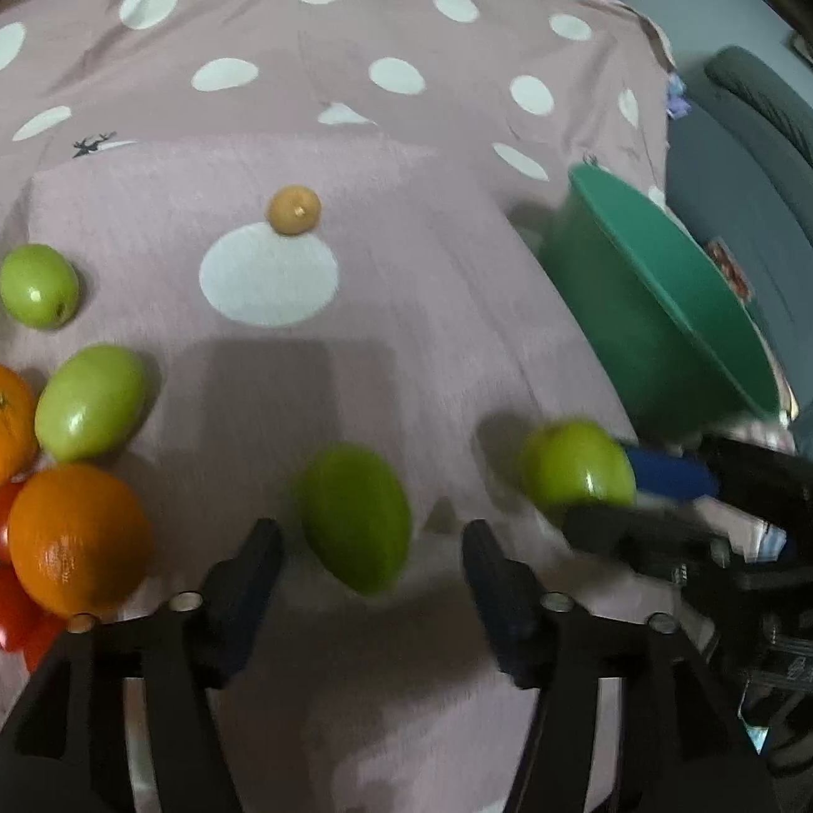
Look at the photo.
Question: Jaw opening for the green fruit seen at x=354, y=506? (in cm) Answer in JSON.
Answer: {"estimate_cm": 3.1}

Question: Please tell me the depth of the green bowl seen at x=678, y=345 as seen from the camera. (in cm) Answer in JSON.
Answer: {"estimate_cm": 12.4}

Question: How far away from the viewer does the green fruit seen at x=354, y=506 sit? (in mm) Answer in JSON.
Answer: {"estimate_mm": 103}

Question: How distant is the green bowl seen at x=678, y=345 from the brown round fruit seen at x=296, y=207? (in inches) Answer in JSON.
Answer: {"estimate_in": 7.5}

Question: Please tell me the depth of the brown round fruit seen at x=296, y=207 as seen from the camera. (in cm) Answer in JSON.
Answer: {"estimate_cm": 16.7}

